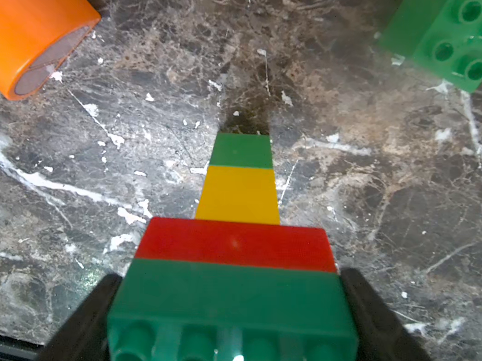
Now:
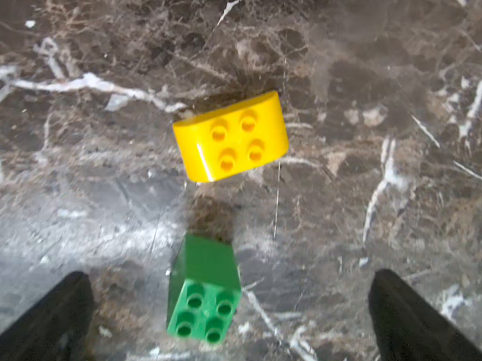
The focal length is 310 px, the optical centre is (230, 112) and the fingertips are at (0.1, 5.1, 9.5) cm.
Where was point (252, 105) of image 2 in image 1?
out of view
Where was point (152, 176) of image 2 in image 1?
out of view
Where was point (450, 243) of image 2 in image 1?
out of view
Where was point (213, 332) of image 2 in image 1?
[477, 65]
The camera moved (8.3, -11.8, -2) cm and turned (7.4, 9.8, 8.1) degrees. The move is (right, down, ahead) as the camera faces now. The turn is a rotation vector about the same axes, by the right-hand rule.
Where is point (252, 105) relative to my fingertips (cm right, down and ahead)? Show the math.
In image 1: out of view, so can't triangulate
Estimated depth ≈ 16.5 cm
Right of the camera = (x − centre x) × depth / focal length = (252 − 230) × 16.5 / 310 = 1.2 cm
Down from the camera = (y − centre y) × depth / focal length = (105 − 112) × 16.5 / 310 = -0.4 cm
From the fingertips = (right, down, depth) − fingertips = (1.2, -0.4, 16.5) − (0.1, 5.1, 9.5) = (1.1, -5.5, 7.0) cm
Between the fingers? no
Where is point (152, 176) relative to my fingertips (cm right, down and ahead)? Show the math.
In image 1: out of view, so can't triangulate
Estimated depth ≈ 18.3 cm
Right of the camera ≈ -4.6 cm
Down from the camera ≈ 3.6 cm
From the fingertips = (right, down, depth) − fingertips = (-4.6, 3.6, 18.3) − (0.1, 5.1, 9.5) = (-4.7, -1.5, 8.8) cm
Between the fingers? no
